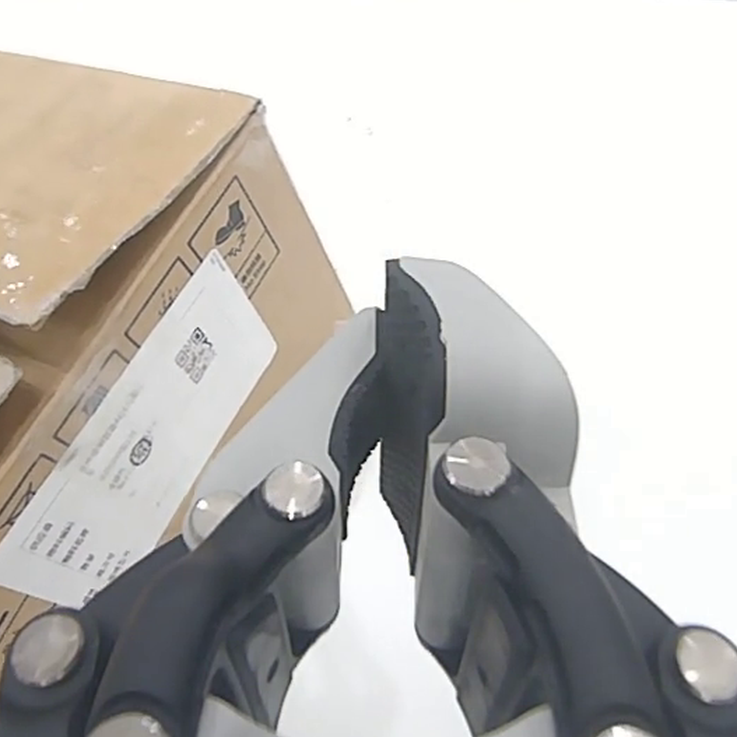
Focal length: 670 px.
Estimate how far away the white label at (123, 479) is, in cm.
24.0
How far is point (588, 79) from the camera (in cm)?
44.2
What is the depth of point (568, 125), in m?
0.426
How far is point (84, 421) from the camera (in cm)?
22.1
